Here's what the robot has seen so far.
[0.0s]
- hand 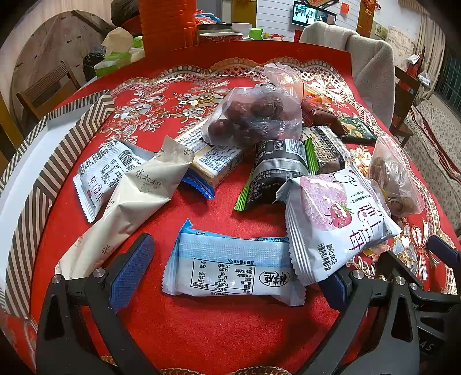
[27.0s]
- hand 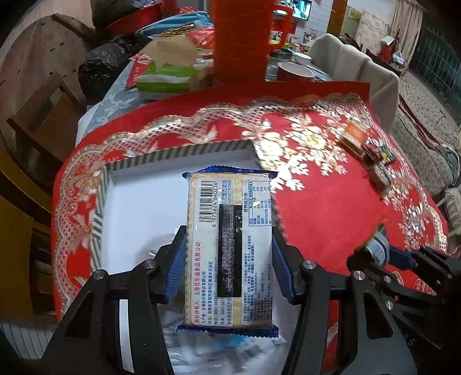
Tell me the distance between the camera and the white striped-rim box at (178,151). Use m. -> 0.236 m
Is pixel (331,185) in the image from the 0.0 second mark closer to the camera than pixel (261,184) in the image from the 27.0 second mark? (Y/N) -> Y
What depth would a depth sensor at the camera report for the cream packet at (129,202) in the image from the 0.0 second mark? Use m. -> 0.107 m
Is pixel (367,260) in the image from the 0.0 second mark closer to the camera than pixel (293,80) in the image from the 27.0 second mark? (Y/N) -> Y
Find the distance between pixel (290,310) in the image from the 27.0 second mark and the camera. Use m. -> 0.163 m
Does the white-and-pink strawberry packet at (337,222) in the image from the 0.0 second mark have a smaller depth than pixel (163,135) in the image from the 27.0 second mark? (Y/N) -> Y
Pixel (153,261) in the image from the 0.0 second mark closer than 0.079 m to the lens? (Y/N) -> N
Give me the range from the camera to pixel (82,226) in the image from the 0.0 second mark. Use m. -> 0.114 m
